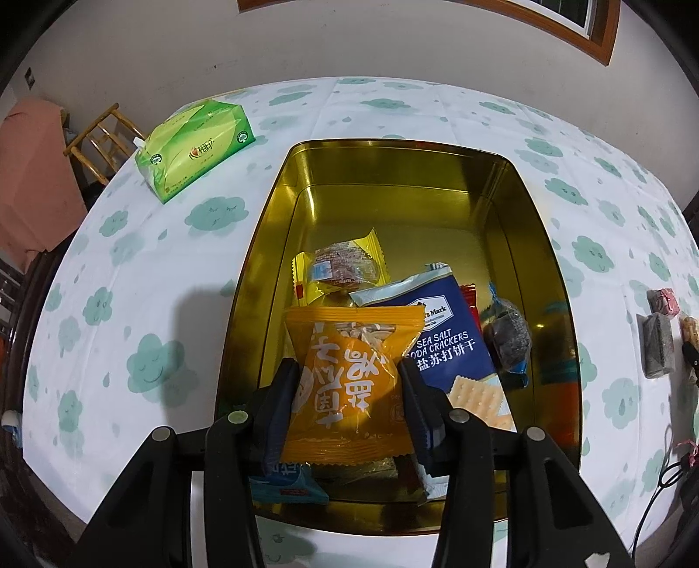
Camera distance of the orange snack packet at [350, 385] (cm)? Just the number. 10.0
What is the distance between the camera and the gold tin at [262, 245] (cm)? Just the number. 14.8
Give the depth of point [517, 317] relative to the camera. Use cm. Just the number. 12.8
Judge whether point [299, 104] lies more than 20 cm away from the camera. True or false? True
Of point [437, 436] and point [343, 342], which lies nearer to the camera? point [437, 436]
